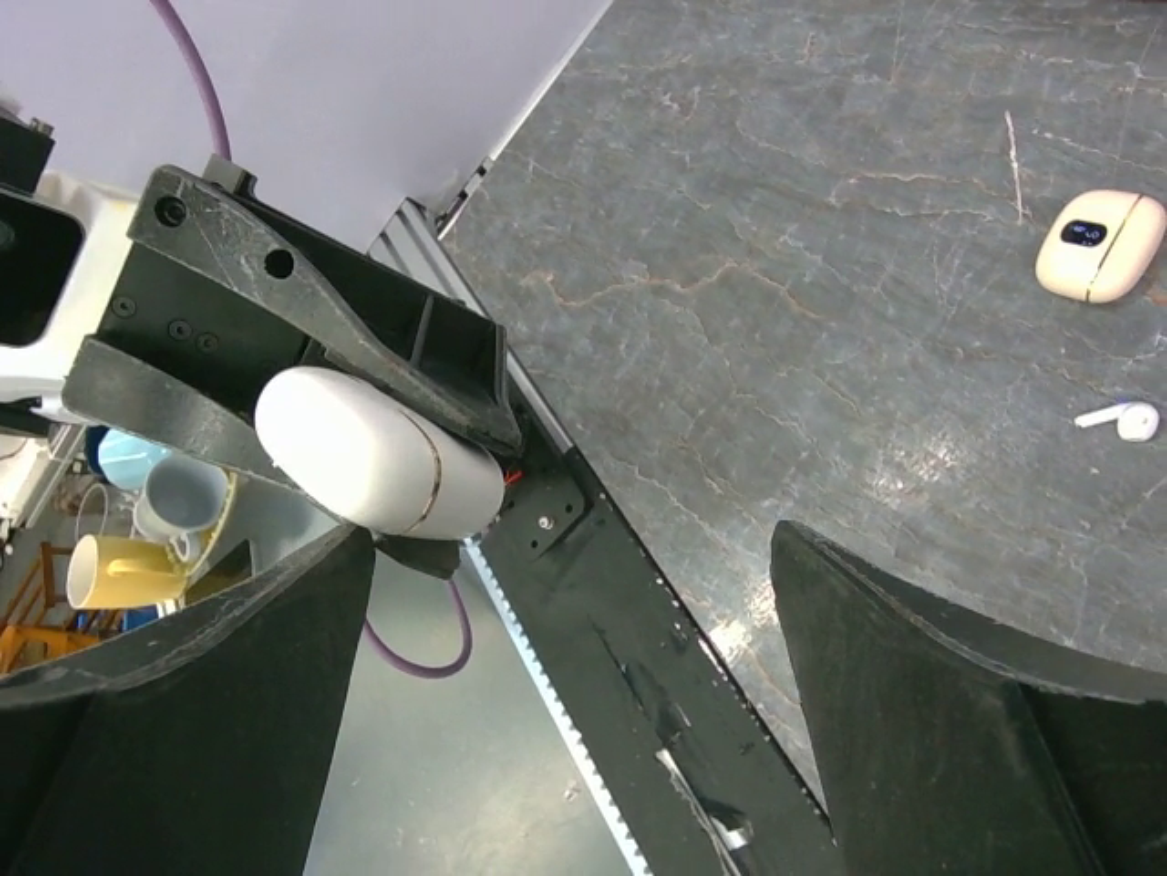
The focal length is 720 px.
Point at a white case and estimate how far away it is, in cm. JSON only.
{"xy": [380, 453], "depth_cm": 13.7}
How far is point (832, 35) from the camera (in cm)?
47.2
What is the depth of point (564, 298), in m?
0.573
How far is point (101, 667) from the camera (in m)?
0.077
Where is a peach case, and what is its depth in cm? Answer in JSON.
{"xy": [1100, 245], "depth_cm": 33.7}
